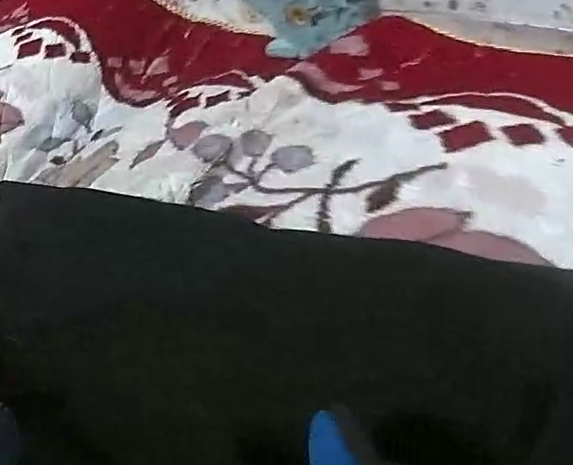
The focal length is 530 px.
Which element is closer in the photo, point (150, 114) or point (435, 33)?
point (435, 33)

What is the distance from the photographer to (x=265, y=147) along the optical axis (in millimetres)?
317

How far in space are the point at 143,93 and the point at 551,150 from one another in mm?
404

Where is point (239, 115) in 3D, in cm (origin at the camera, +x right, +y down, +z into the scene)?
(-2.8, -7.6, 33.7)

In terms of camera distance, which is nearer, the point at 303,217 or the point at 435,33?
the point at 303,217

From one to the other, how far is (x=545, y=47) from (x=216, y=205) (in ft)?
0.886

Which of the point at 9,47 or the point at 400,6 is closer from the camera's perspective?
the point at 400,6

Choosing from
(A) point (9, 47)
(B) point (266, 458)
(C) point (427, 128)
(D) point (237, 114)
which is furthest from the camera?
(A) point (9, 47)

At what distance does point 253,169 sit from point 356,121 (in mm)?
71

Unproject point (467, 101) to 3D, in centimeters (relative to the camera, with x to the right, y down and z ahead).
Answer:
(11.4, -7.9, 30.6)

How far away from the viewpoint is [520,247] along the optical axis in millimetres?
209

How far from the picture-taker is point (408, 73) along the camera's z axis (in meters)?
0.360

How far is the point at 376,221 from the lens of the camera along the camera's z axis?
24.8cm

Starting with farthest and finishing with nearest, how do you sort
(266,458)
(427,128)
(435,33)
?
(435,33) > (427,128) > (266,458)

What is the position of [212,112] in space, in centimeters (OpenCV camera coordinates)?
(-5.4, -9.3, 40.1)

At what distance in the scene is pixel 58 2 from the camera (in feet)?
1.845

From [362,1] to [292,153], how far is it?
196 mm

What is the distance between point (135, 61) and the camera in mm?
539

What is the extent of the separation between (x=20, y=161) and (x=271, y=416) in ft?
1.381

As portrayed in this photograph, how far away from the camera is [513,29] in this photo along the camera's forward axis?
35.5 cm

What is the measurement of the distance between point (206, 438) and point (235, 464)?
0.014 m

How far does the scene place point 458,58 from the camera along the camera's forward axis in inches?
14.30

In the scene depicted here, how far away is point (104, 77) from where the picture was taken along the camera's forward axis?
0.523 metres
